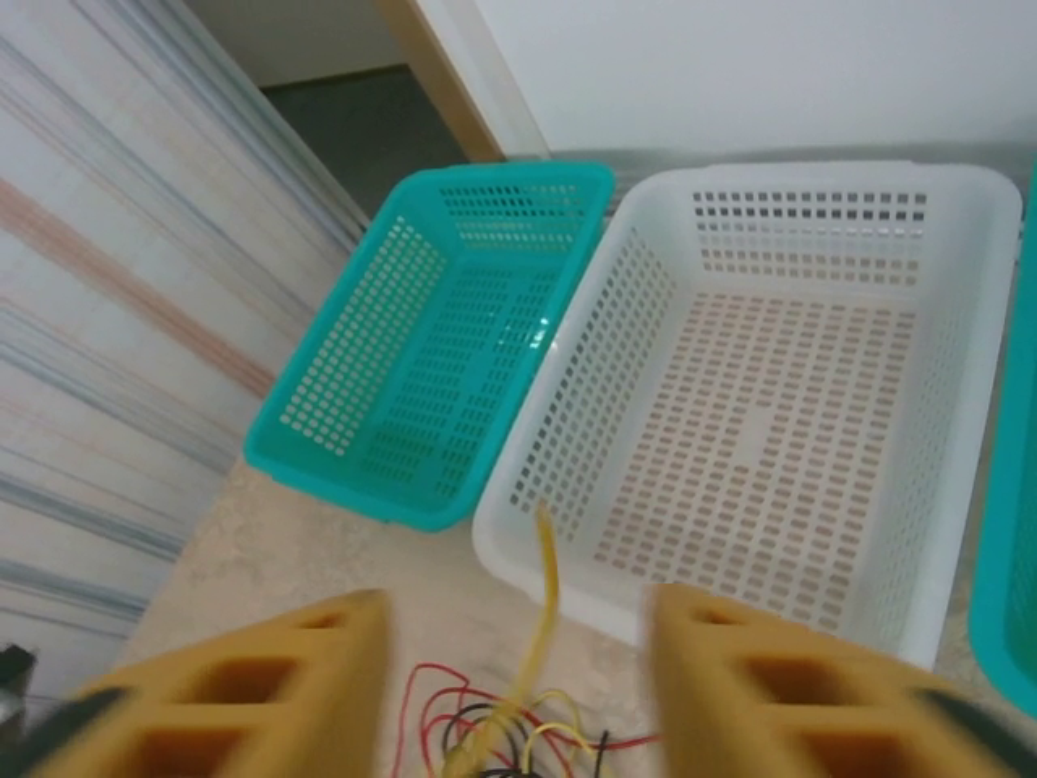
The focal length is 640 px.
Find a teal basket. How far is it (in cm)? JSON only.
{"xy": [391, 409], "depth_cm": 66.4}
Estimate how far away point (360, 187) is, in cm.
253.6
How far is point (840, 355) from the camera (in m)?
0.480
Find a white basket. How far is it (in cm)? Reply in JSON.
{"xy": [751, 422], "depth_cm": 48.5}
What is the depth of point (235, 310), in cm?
78.5
